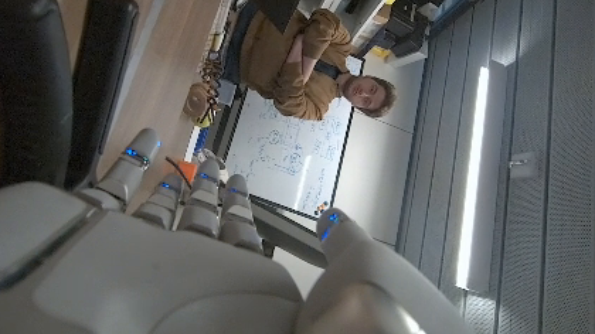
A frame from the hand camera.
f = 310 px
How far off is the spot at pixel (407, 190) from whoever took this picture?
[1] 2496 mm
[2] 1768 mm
1
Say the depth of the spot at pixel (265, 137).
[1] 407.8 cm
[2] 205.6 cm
2
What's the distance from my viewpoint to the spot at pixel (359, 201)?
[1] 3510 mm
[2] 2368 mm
2
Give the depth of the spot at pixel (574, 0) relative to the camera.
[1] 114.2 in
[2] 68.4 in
2
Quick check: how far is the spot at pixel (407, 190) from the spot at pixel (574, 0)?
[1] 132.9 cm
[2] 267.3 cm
1
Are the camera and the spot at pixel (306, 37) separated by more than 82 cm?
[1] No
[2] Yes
2
